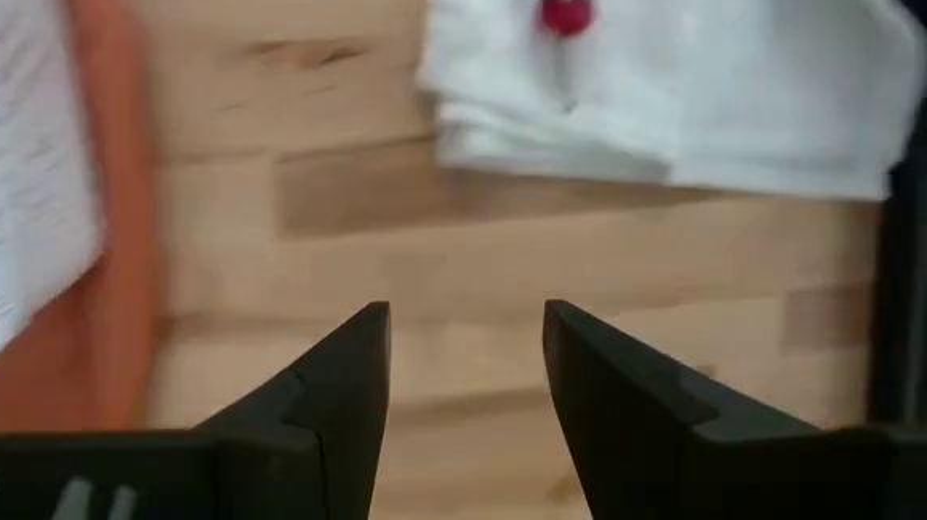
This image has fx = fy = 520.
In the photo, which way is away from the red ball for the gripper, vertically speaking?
Down.
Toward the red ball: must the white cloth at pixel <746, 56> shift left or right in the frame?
Left.
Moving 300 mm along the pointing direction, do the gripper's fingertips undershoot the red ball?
No.
